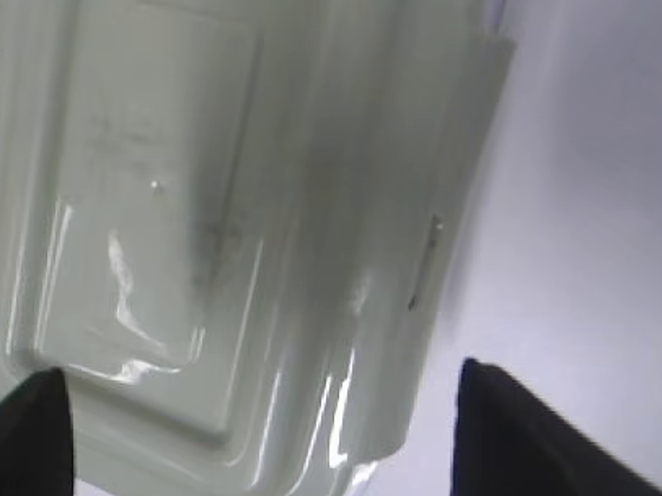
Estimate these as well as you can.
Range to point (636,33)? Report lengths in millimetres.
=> 177 mm
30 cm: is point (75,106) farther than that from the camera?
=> No
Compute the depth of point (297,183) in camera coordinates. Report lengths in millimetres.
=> 145 mm
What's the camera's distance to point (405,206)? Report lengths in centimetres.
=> 14.3 cm
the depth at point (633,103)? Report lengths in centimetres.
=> 17.9 cm
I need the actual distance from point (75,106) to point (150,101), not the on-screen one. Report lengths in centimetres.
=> 1.8 cm
